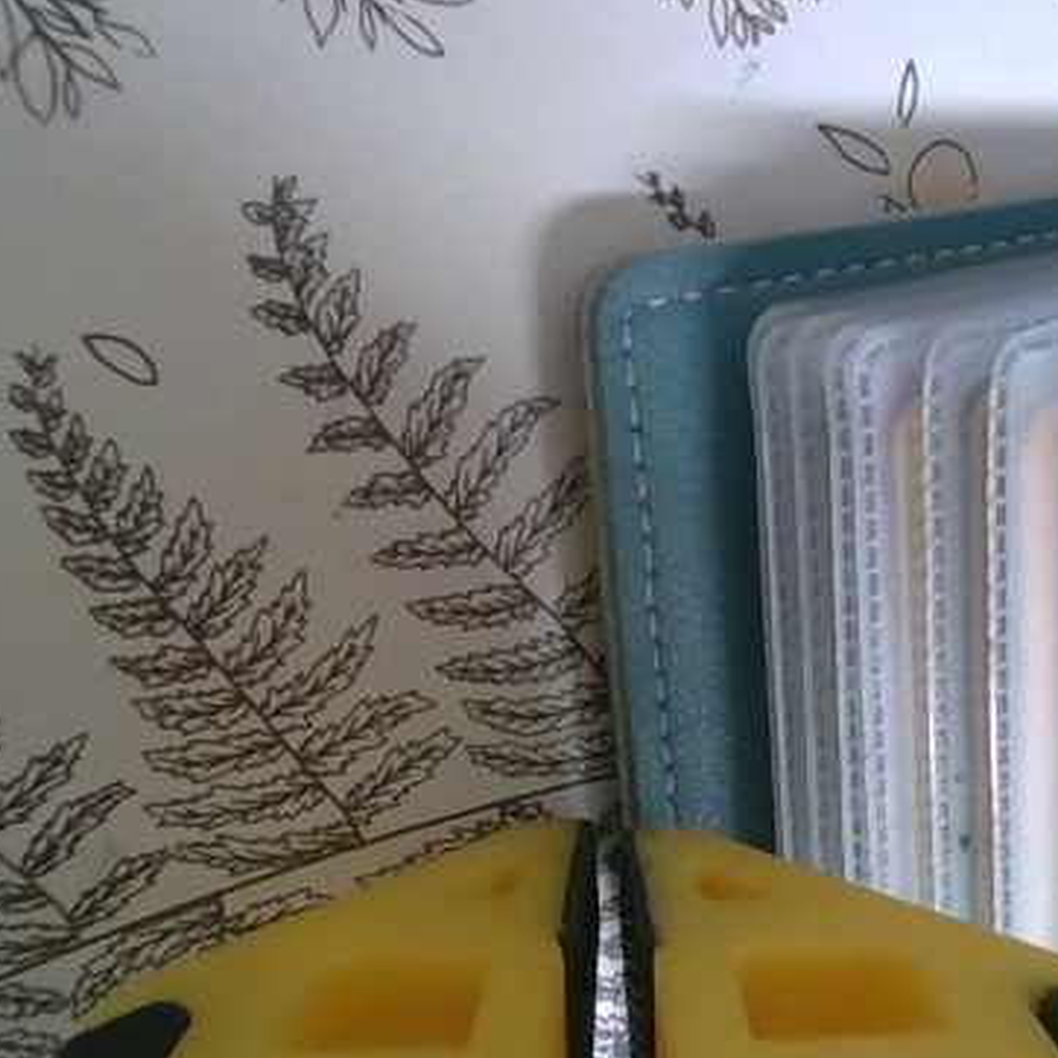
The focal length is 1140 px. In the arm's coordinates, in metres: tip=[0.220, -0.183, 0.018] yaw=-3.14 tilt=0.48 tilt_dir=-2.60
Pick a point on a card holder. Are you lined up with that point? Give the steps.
Card holder: at (670, 542)
Spot straight below the gripper: (587, 838)
Error right in the image ≈ 0.005 m
Error up in the image ≈ 0.028 m
Image right, in the arm's axes = (cos(yaw), sin(yaw)) = (cos(-3.14), sin(-3.14)) = (-1.000, -0.002)
Image up, in the arm's axes = (-sin(yaw), cos(yaw)) = (0.002, -1.000)
Move = error right × image right + error up × image up = 0.005 × (-1.000, -0.002) + 0.028 × (0.002, -1.000) = (-0.005, -0.028) m
Goal = tip + move = (0.220, -0.183) + (-0.005, -0.028) = (0.215, -0.211) m
Length of the move = √((-0.005)² + (-0.028)²) = 0.028 m
Lined up (within 0.02 m)? 0.028 ≥ 0.02, so no
